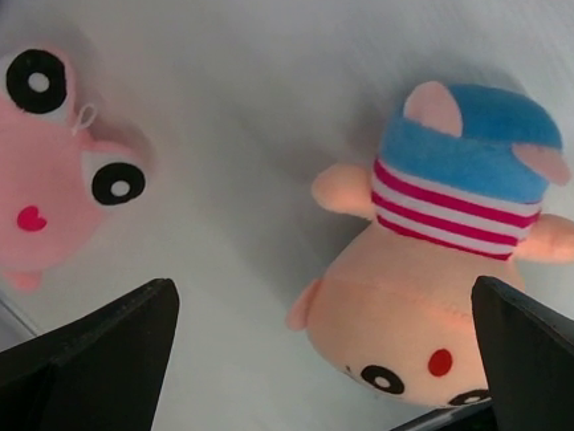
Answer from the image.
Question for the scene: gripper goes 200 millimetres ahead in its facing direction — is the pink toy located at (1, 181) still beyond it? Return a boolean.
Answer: False
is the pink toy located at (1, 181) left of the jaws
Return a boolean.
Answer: True
